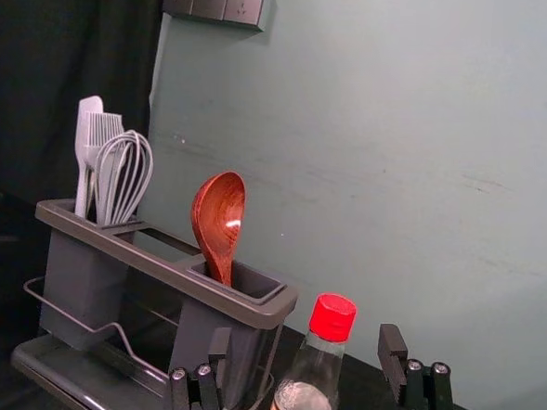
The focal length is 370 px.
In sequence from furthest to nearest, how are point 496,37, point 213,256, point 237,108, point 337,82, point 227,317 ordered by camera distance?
point 237,108 → point 337,82 → point 496,37 → point 213,256 → point 227,317

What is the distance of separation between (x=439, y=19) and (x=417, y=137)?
0.728ft

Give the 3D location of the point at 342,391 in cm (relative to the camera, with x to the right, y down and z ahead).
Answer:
(8.1, 22.2, 43.0)

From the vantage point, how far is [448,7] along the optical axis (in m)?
0.668

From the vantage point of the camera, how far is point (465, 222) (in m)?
0.692

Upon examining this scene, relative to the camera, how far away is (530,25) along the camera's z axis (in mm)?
620

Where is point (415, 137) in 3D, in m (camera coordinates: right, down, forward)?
(0.280, -0.133, 0.712)

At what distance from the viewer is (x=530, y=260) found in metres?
0.655

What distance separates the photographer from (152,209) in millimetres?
986

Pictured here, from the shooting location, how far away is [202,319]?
0.267 metres

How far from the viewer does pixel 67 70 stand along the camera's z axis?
80.1 cm

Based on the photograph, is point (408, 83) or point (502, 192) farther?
point (408, 83)

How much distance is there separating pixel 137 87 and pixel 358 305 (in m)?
0.733

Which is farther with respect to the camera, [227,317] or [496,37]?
[496,37]

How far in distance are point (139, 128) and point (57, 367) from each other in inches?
27.23

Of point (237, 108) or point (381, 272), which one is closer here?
point (381, 272)

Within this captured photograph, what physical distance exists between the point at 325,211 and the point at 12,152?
692 mm

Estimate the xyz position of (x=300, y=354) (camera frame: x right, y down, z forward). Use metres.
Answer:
(0.019, 0.108, 0.262)

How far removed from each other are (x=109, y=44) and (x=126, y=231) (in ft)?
2.297

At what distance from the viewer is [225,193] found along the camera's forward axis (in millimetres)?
294

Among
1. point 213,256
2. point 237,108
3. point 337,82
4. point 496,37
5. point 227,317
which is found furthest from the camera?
point 237,108

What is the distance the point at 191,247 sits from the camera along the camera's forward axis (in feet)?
1.044

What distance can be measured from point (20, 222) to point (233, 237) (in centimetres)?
56.2
